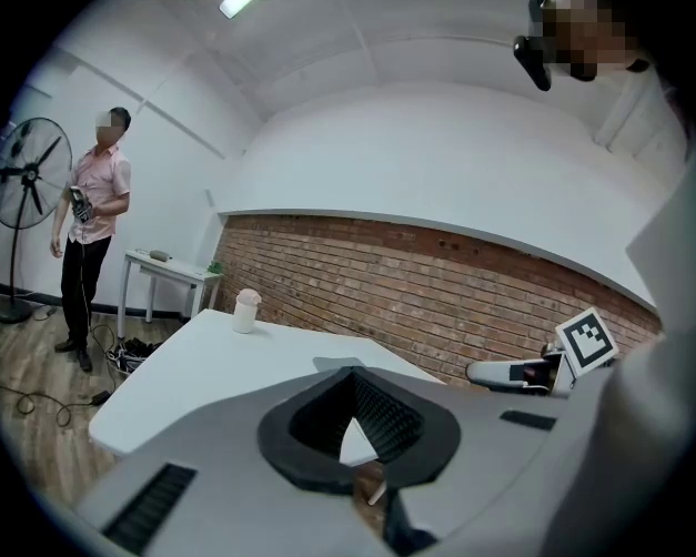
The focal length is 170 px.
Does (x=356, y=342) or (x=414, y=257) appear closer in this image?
(x=356, y=342)

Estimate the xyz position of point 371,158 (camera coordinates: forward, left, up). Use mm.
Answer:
(978, -155, 807)

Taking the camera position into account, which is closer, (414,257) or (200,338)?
(200,338)

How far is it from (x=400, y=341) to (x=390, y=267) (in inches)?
16.11

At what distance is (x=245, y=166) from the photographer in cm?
167.2

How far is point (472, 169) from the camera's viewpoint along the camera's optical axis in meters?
0.718

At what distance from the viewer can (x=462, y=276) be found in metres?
0.783

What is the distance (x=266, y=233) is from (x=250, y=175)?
832mm

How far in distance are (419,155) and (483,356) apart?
119.2 cm

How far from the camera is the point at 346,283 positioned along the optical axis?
1022mm

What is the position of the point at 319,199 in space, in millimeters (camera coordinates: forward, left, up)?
(1068, 195, 539)

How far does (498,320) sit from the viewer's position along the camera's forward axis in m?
0.669

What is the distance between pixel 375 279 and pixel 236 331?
733 mm

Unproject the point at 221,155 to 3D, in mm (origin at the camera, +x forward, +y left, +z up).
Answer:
(1574, 1631, 1589)

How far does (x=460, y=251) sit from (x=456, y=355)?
0.550 m

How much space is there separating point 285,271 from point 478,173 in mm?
1414

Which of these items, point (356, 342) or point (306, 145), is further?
point (306, 145)

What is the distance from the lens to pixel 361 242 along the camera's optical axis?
41.03 inches

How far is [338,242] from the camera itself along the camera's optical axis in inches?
43.58

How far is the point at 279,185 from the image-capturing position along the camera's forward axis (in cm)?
128.4

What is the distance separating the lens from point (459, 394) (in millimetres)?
65

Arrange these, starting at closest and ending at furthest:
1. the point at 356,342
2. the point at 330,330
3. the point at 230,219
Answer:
the point at 356,342, the point at 330,330, the point at 230,219

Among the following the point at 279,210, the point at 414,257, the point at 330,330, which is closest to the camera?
the point at 414,257
